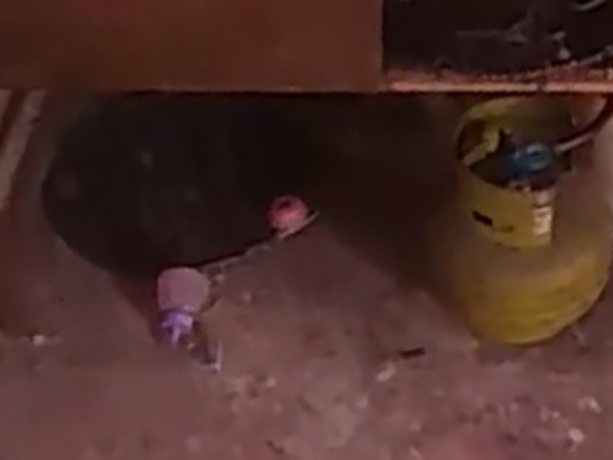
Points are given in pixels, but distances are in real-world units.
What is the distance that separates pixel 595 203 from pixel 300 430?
1.710 feet

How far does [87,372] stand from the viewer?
1.79m

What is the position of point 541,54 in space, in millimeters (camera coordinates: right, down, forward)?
(271, -201, 1395)

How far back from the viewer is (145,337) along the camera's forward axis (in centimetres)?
176.3

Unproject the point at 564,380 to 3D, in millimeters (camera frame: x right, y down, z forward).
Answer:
(350, 204, 1620)

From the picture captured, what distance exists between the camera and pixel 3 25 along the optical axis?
1.33m

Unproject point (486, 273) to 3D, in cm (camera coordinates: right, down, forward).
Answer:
(24.0, 5.8, 160.6)

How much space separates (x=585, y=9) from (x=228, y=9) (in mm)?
471

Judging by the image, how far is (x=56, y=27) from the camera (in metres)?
1.33

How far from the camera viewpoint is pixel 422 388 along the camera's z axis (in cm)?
167.5

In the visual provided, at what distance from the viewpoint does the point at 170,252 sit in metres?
2.21

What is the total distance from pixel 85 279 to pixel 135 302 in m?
0.08

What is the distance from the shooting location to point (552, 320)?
64.24 inches

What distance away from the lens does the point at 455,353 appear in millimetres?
1667

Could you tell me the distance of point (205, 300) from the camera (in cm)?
173.7
